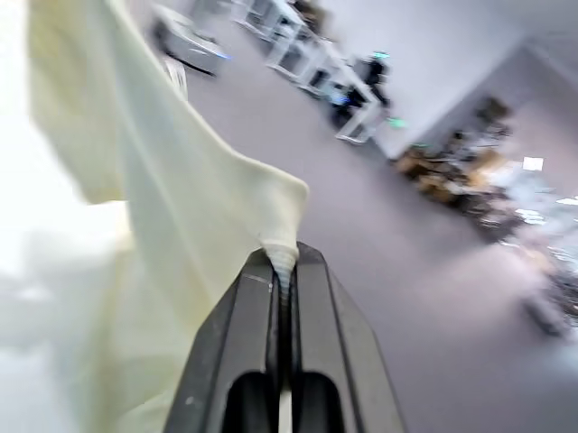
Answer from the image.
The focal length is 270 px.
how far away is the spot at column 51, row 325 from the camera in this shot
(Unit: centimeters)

22.1 cm.

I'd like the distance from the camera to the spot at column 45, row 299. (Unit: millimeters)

229 mm, roughly.

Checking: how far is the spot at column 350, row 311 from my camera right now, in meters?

The depth is 0.063 m.

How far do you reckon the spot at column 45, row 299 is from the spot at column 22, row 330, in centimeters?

roughly 2.9 cm

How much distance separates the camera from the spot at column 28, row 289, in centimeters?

Close to 22.5 cm.

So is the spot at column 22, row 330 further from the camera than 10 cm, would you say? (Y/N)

Y.

